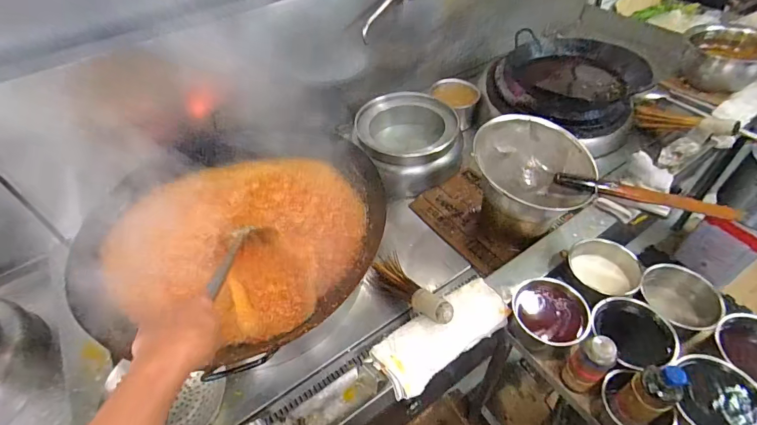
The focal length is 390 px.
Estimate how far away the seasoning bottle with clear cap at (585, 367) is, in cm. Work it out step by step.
Edges: (565, 385), (611, 339)
Real span: about 12.8 cm
Span in the image = sqrt((611 - 565)^2 + (385 - 339)^2) = 65 px
Depth = focal length * real span / span in the image = 390 * 12.8 / 65 = 76.8 cm
